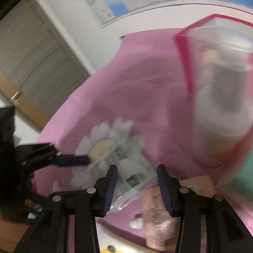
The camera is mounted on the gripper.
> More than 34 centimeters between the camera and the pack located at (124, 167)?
No
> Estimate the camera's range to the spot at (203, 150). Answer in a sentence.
The range from the camera to the spot at (203, 150) is 7.4 centimeters.
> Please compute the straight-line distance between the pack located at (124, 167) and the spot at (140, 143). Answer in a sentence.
The actual distance between the pack located at (124, 167) and the spot at (140, 143) is close to 3.5 centimeters.
